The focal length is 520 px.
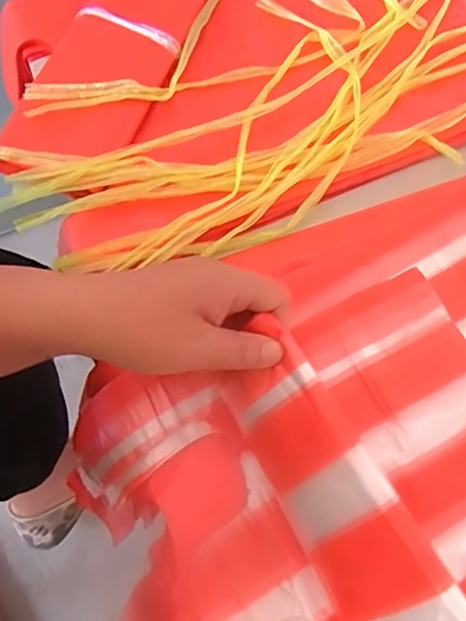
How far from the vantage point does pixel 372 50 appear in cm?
50.5

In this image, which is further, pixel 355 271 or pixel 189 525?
pixel 355 271

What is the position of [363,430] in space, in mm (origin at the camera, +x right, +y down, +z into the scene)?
(90, 83, 363)

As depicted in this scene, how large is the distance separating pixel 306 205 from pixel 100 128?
7.99 inches

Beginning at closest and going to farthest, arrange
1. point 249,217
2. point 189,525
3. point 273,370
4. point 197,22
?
point 273,370 → point 189,525 → point 249,217 → point 197,22

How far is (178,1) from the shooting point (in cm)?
63.2

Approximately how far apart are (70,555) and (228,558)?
1.736ft

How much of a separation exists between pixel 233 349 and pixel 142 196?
0.209 metres

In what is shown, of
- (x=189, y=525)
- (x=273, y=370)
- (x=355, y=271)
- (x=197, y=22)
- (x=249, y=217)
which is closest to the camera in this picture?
(x=273, y=370)

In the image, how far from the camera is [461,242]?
417 millimetres

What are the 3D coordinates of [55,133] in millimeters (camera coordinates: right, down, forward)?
(-163, -163, 481)

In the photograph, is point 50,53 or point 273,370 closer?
point 273,370

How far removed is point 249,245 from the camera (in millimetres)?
461

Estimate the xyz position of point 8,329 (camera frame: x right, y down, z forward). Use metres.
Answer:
(-0.120, 0.010, 0.289)

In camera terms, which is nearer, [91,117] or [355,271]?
[355,271]

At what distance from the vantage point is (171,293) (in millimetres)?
284

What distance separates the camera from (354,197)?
18.84 inches

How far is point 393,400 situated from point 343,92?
299 millimetres

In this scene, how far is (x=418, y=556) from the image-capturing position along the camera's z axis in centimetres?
30.9

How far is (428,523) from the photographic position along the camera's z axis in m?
0.340

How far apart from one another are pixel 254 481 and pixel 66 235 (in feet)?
0.886

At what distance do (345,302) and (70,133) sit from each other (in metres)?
0.296

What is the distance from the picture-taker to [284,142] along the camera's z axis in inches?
18.81
